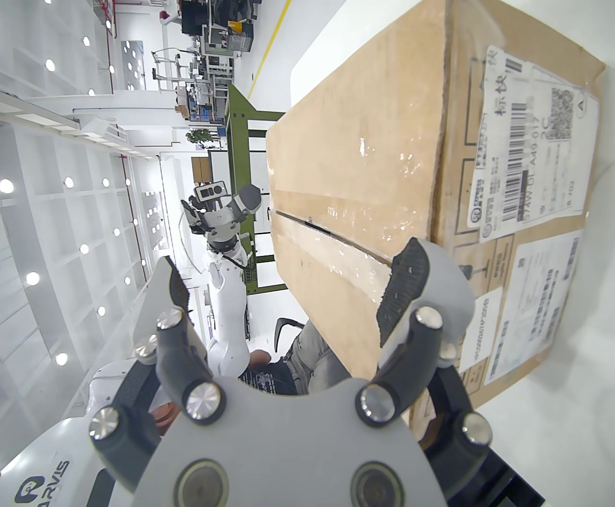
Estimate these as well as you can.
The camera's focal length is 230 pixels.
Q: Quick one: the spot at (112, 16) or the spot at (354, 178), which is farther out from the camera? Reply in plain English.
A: Comparing the spot at (354, 178) with the spot at (112, 16), the object at greater depth is the spot at (112, 16).
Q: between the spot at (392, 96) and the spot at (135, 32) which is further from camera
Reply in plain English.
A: Ranking the spot at (392, 96) and the spot at (135, 32) by depth, the farther comes out as the spot at (135, 32).
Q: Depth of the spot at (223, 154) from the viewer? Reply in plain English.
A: From the lens, the spot at (223, 154) is about 1.70 m away.
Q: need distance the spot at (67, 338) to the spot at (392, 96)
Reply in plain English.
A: The spot at (67, 338) and the spot at (392, 96) are 5.82 m apart.
